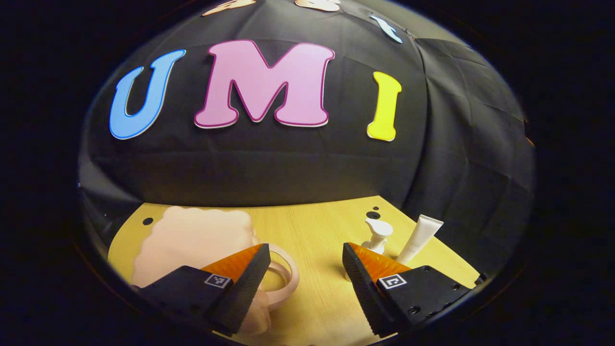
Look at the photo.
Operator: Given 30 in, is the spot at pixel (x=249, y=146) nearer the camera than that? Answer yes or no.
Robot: yes
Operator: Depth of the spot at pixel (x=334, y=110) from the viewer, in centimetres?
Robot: Looks like 41.6 cm.
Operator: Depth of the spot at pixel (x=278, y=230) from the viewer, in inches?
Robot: Maybe 17.6 in.
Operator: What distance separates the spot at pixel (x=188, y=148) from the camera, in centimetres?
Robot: It's 32.9 cm away.
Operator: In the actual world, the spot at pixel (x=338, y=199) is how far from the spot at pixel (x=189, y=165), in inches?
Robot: About 22.4 in, straight-line.
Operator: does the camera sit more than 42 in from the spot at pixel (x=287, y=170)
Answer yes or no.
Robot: no
